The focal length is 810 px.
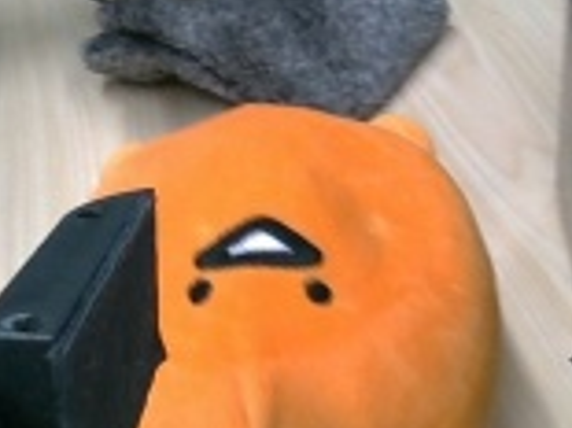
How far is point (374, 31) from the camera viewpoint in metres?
0.395

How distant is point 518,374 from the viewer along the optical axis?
27.4cm

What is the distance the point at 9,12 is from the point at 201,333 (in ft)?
1.254

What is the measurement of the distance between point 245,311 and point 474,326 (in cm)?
5.9

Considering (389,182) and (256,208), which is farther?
(389,182)

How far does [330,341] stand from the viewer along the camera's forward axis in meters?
0.171

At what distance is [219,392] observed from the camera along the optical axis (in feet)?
0.544

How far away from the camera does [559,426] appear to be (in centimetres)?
25.8

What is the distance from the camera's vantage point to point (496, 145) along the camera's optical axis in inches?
14.19

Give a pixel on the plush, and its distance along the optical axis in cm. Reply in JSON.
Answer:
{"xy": [308, 337], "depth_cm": 17.0}

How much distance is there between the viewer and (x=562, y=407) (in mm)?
263

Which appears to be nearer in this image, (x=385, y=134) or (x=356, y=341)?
(x=356, y=341)

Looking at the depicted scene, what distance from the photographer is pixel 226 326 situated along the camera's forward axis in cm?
17.1

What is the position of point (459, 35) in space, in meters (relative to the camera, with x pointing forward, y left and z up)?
(0.427, -0.093, 0.096)

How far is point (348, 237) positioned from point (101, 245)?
0.109m

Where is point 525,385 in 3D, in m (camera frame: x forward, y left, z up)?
(0.271, -0.081, -0.058)

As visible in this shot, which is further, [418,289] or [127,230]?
[418,289]

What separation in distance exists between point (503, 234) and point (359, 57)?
0.119 m
